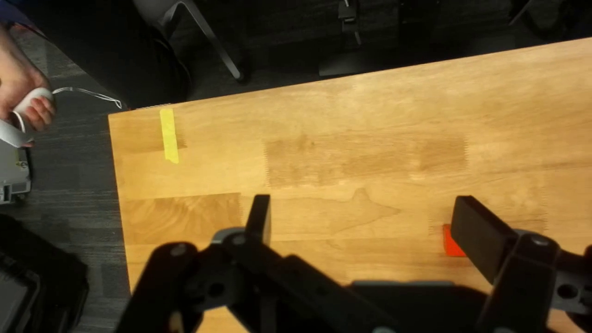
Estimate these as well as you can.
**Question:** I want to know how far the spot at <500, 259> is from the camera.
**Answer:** 5 inches.

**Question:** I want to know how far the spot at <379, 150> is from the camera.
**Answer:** 18 inches.

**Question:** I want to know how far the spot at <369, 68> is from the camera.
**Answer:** 45 inches.

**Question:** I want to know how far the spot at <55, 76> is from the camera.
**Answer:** 63 inches.

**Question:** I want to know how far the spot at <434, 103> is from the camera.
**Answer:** 17 inches.

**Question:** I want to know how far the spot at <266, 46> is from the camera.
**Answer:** 50 inches.

